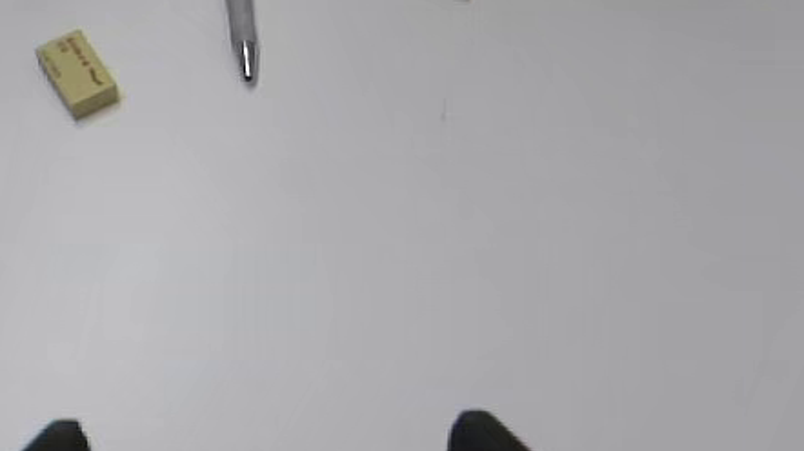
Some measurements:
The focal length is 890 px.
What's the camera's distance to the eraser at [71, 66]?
Close to 36.2cm.

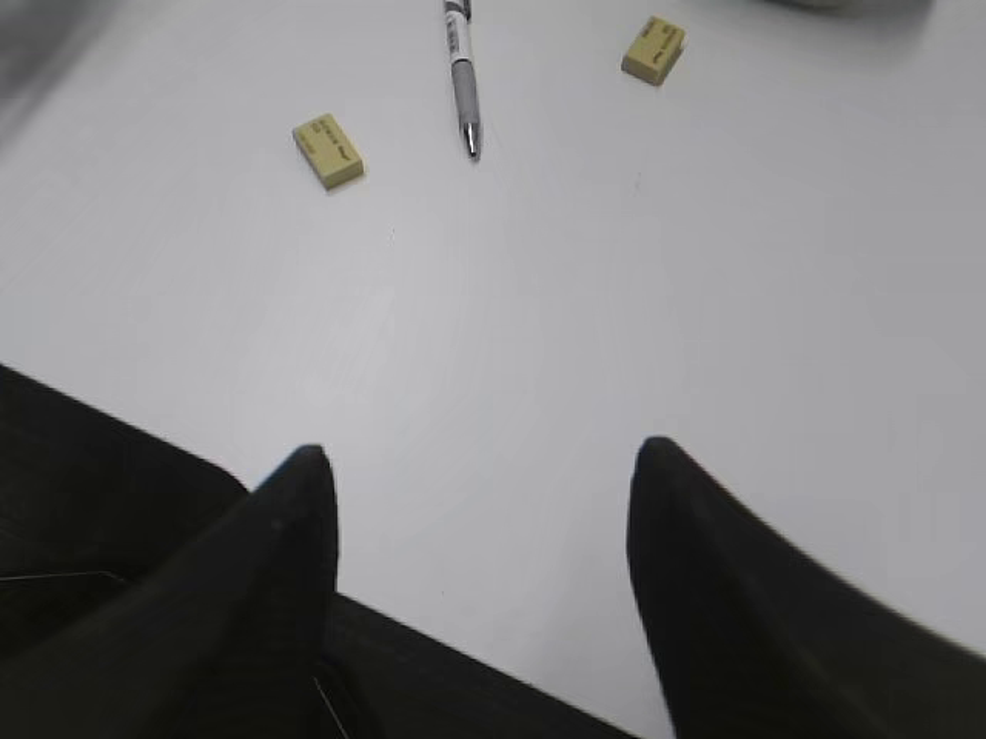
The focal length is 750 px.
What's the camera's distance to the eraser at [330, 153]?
Close to 36.1cm.

